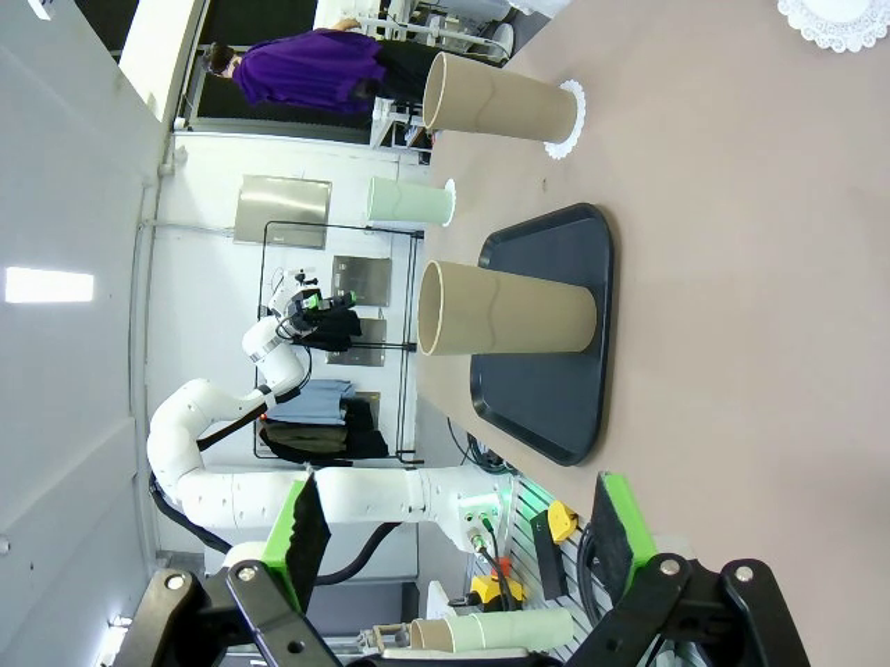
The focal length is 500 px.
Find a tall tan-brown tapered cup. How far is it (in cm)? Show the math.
Pixel: (477, 311)
Opposite edges: (507, 274), (507, 352)
Size in pixels = 352 - 274 = 78 px
Real size ≈ 7.0 cm
Depth = focal length * real size / size in pixels = 500 * 7.0 / 78 = 44.9 cm
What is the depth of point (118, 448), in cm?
323.7
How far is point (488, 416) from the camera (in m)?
0.692
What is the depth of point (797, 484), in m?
0.244
